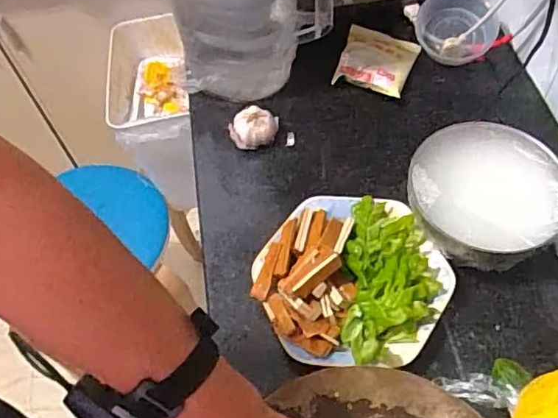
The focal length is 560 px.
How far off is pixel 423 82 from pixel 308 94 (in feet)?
0.564

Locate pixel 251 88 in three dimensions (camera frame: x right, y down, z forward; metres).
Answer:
(-0.037, -0.168, 0.773)

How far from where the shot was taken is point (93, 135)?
1258mm

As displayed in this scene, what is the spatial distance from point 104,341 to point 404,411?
28.0cm

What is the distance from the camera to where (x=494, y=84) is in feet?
2.556

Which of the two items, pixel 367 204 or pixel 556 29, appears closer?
pixel 367 204

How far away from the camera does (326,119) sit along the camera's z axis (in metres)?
0.774

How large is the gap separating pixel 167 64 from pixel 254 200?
1.544 feet

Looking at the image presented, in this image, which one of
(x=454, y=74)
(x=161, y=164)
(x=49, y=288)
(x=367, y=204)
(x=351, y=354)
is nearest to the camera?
(x=49, y=288)

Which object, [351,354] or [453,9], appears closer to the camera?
[351,354]

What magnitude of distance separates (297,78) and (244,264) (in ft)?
0.933

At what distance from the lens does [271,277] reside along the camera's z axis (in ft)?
1.949

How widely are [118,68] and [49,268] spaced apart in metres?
0.762

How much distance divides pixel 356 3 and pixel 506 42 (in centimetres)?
22.8

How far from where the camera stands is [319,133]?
76.0 cm

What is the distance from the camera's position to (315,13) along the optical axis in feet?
2.361

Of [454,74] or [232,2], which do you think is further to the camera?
[454,74]

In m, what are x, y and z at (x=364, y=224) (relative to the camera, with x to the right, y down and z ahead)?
(0.098, 0.016, 0.621)

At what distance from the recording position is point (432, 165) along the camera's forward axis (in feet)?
1.990

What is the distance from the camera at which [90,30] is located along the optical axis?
1106 millimetres

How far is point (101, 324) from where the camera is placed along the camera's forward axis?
0.373 m

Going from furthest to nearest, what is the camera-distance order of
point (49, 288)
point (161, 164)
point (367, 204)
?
point (161, 164) > point (367, 204) > point (49, 288)

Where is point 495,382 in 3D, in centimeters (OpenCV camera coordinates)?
(20.8, 16.6, 52.5)
